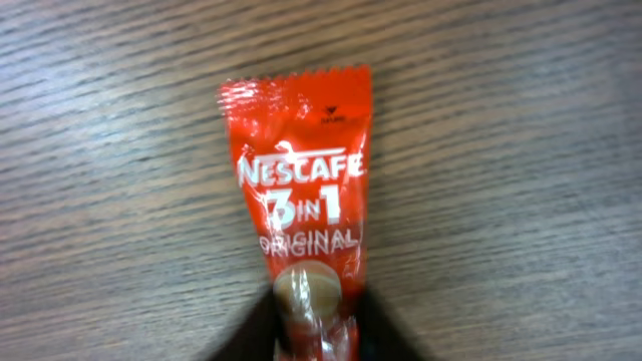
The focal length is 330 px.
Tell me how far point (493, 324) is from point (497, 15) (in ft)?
0.282

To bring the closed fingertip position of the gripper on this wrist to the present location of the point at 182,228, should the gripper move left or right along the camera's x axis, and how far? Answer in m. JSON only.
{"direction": "left", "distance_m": 0.037}

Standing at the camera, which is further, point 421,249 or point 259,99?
point 421,249

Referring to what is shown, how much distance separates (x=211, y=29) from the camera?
0.076m

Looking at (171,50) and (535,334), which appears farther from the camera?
(535,334)

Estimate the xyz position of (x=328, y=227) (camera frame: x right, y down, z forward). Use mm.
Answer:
(2, 11, 73)

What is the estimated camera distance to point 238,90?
0.071 metres

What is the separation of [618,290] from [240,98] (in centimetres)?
11.8

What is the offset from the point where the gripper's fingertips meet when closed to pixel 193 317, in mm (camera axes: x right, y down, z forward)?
(-37, 7, 3)

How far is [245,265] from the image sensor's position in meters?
0.093

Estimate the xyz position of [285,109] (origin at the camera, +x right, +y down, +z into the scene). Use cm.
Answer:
(-0.7, -1.5, 6.9)

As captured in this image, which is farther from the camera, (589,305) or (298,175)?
(589,305)

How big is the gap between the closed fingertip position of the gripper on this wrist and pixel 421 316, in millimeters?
32

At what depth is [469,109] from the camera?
81 mm

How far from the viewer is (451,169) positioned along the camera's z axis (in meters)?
0.085

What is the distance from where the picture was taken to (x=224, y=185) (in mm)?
86

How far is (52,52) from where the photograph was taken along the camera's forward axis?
0.077 meters

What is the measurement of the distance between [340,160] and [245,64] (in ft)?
0.109

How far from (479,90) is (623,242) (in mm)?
61

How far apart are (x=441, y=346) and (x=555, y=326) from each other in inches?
1.36

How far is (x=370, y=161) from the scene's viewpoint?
8.4cm

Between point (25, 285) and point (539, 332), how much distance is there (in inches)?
6.08

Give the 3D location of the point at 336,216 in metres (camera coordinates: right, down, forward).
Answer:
(0.004, 0.008, 0.073)

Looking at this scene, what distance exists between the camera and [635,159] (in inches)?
3.30
